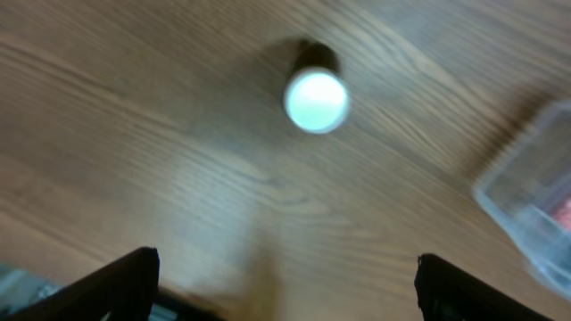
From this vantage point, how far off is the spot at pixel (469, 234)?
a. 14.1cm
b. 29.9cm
b
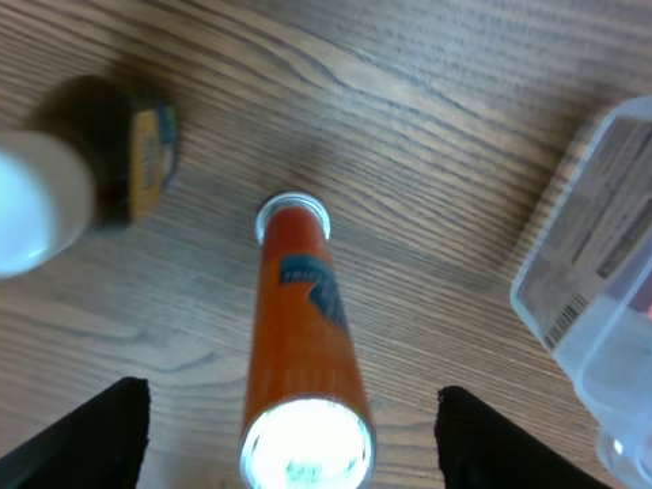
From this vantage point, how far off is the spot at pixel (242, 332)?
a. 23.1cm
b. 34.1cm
a
